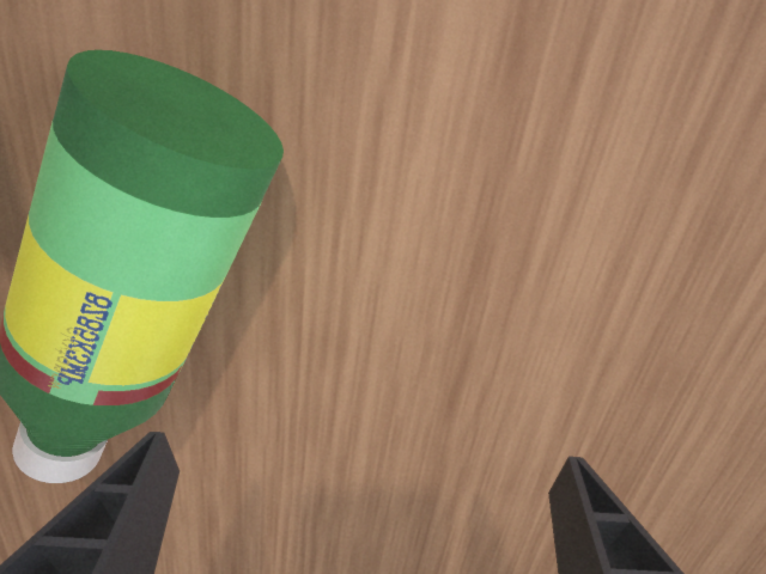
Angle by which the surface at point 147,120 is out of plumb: 0°
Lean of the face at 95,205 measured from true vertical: 77°
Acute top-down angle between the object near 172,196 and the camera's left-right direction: 61°
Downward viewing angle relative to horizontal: 58°
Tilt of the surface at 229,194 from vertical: 43°
